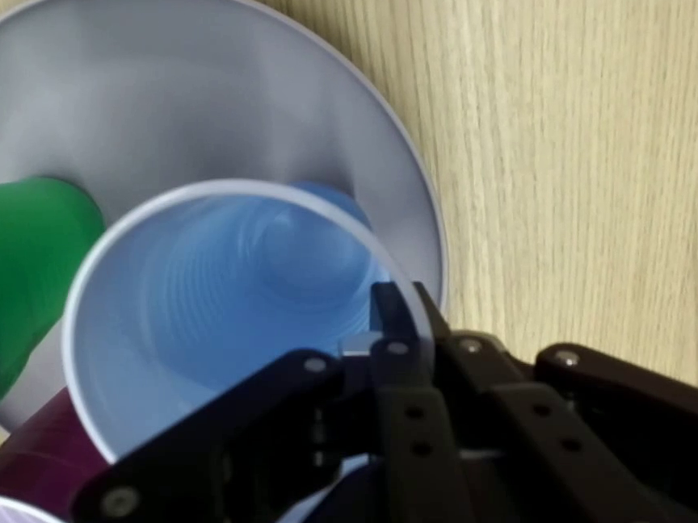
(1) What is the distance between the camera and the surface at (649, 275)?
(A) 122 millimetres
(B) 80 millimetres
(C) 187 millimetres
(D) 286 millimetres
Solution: (D)
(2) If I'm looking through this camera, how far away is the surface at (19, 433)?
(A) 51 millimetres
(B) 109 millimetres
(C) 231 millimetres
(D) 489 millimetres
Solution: (C)
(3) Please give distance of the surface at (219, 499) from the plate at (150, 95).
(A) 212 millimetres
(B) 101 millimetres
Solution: (A)
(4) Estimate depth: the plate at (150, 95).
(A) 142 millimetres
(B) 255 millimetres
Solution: (B)
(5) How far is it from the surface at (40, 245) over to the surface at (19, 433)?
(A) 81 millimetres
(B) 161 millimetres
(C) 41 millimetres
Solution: (A)
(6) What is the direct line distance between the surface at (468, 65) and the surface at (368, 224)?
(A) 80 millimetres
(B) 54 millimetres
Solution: (A)
